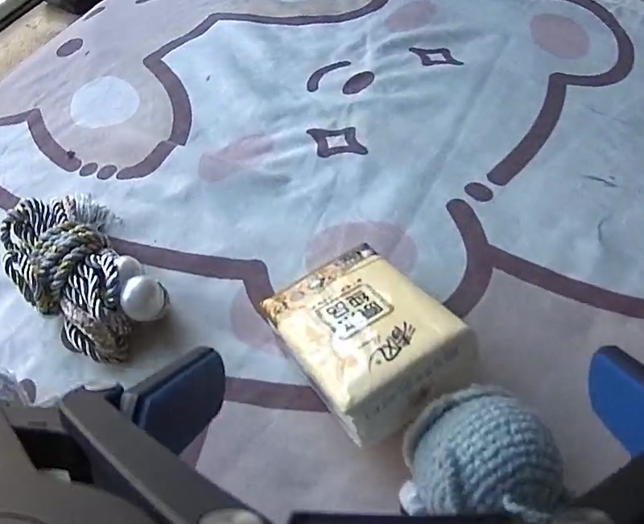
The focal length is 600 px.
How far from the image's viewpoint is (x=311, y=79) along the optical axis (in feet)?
1.17

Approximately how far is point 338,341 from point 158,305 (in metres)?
0.08

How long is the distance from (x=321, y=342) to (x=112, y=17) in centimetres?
35.5

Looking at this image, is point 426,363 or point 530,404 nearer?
point 426,363

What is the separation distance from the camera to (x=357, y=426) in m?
0.19

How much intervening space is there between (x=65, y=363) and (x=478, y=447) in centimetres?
18.5

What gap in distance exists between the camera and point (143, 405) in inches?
3.96

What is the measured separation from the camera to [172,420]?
0.361ft

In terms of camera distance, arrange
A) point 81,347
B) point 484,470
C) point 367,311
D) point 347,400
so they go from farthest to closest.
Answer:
point 81,347, point 367,311, point 347,400, point 484,470

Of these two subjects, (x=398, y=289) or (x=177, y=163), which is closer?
(x=398, y=289)

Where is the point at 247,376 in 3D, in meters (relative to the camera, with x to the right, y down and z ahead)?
(-0.031, 0.047, 0.244)

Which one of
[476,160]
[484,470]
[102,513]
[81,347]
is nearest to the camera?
[102,513]

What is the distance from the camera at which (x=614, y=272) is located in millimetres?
256

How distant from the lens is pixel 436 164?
11.95 inches

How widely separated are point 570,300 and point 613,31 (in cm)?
23.1

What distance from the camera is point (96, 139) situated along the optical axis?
1.120 ft

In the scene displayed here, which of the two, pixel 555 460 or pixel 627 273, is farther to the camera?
pixel 627 273

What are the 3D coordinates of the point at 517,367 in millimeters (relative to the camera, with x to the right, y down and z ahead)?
(79, 44, 236)

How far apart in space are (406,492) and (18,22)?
61.1 cm

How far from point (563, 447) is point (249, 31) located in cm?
32.7

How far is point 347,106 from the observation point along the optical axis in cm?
33.4

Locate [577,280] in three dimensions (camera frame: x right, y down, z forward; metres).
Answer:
(0.116, 0.010, 0.256)

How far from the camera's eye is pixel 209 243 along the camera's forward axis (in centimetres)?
28.6
